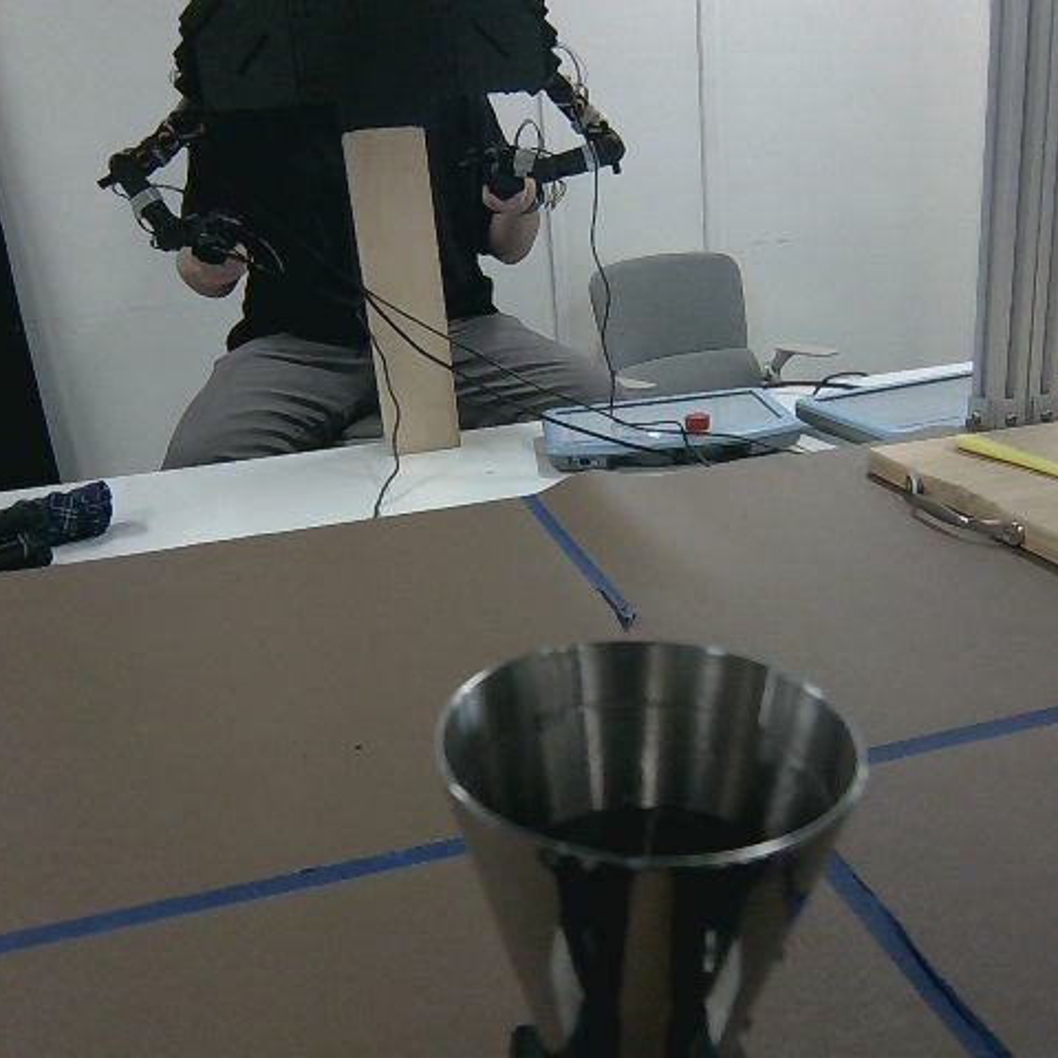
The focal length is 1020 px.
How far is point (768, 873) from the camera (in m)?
0.153
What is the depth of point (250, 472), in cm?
130.9
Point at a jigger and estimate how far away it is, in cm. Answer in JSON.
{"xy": [646, 812], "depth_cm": 19.5}
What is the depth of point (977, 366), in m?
0.799
